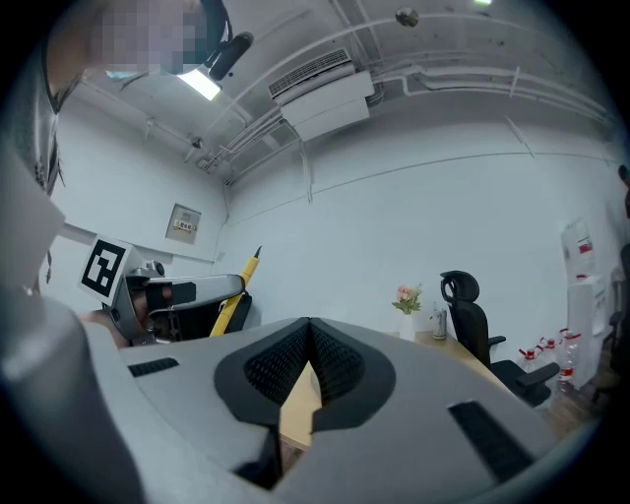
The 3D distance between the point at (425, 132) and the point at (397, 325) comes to 194 centimeters.
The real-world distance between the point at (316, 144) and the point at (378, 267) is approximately 185 centimeters.
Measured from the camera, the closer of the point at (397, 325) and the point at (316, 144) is the point at (397, 325).
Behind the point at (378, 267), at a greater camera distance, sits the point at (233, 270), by 88 centimeters.
